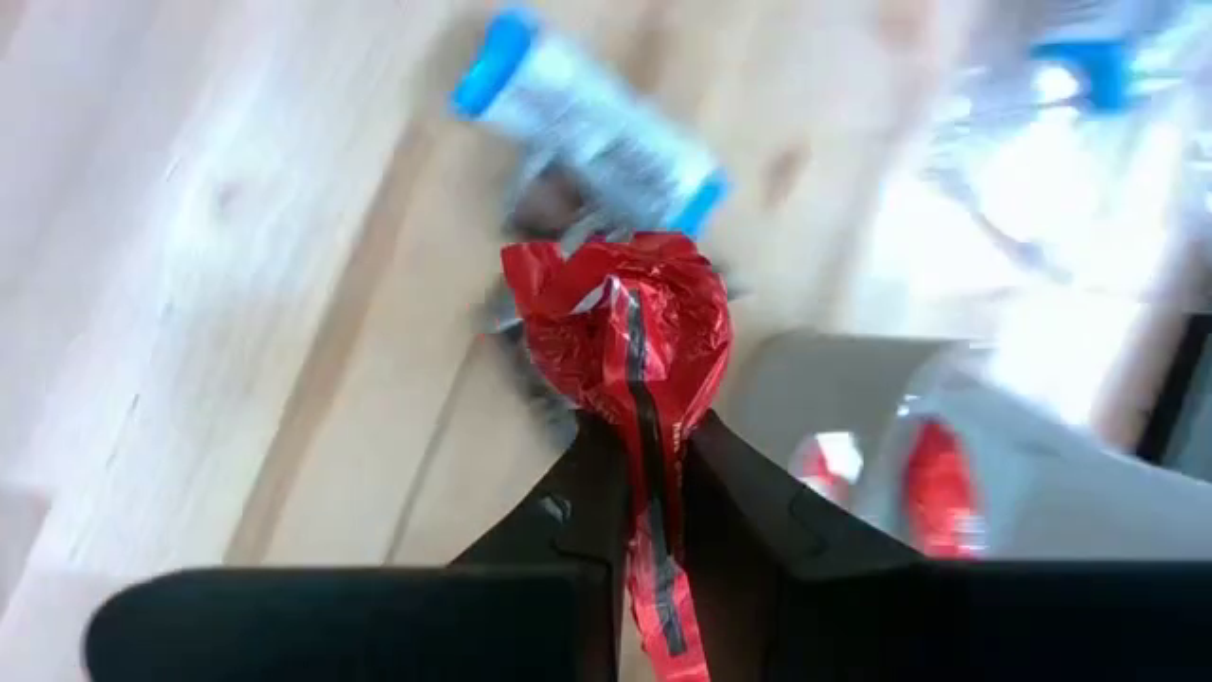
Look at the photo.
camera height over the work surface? 194 millimetres.
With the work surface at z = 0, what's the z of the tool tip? 101 millimetres.
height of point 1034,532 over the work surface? 16 millimetres.
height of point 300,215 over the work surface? 0 millimetres.
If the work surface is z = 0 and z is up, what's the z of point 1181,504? 66 millimetres.
